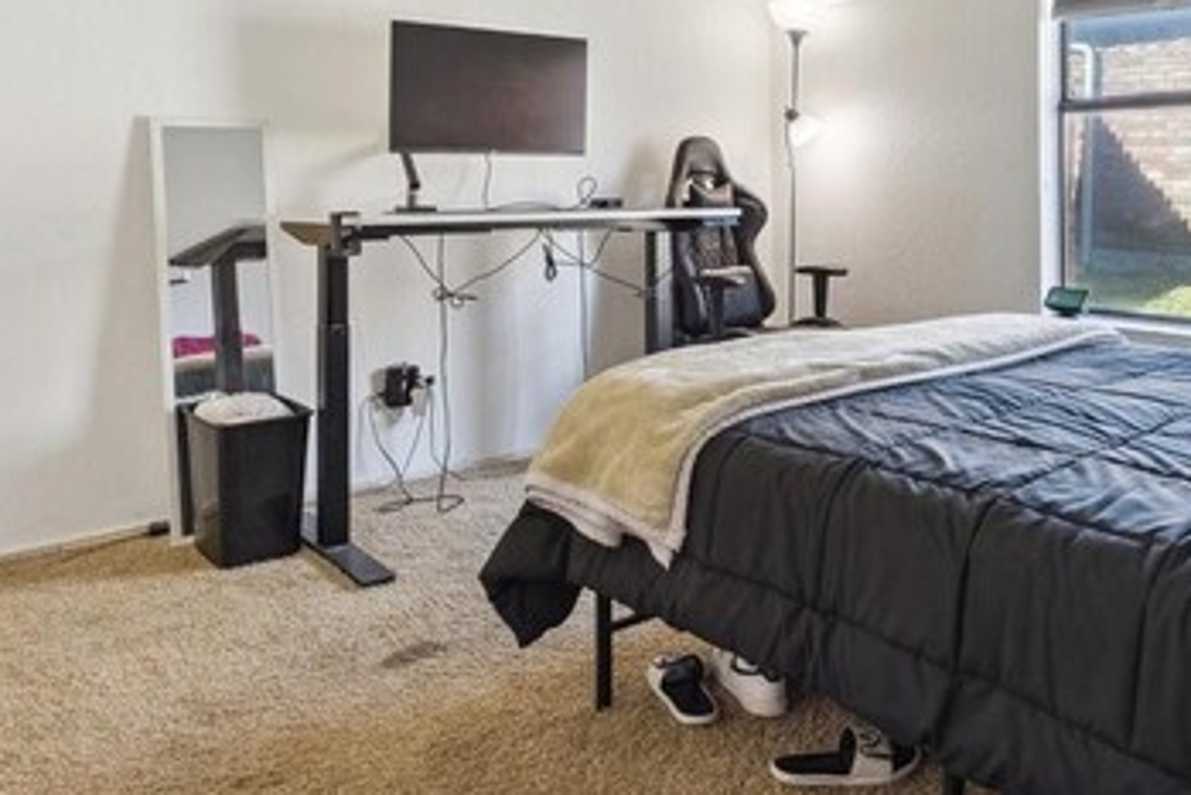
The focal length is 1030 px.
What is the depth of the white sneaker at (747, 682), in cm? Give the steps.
Edge pixels: (713, 668), (788, 710)
True span parallel to the image plane ≈ 17.5 cm
Span in the image = √((788 − 713)² + (710 − 668)²) = 86 px
Distance = focal length × true span / span in the image = 1030 × 17.5 / 86 = 209.6 cm
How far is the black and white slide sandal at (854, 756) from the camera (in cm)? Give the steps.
Edge pixels: (769, 762), (921, 762)
True span parallel to the image plane ≈ 27.7 cm
Span in the image = 921 − 769 = 152 px
Distance = focal length × true span / span in the image = 1030 × 27.7 / 152 = 187.7 cm
